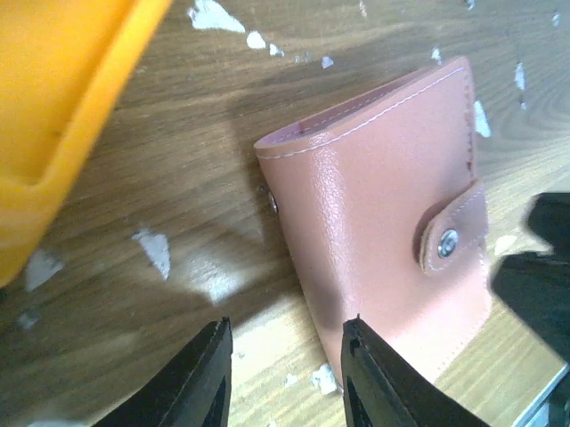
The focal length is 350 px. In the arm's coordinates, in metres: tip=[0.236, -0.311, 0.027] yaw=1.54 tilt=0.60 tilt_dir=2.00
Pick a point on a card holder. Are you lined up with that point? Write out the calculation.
Card holder: at (377, 189)
Where the gripper would land if lowered vertically: (259, 319)
Error right in the picture: about 0.024 m
Error up in the picture: about 0.041 m
Picture right, in the arm's axes = (cos(yaw), sin(yaw)) = (cos(1.54), sin(1.54)) = (0.031, 1.000)
Picture up, in the arm's axes = (-sin(yaw), cos(yaw)) = (-1.000, 0.031)
Move = error right * picture right + error up * picture up = 0.024 * (0.031, 1.000) + 0.041 * (-1.000, 0.031) = (-0.040, 0.025) m
New position = tip + move = (0.236, -0.311) + (-0.040, 0.025) = (0.196, -0.286) m
Length of the move = sqrt((-0.040)^2 + 0.025^2) = 0.047 m
Lined up (within 0.02 m)? 0.047 >= 0.02, so no
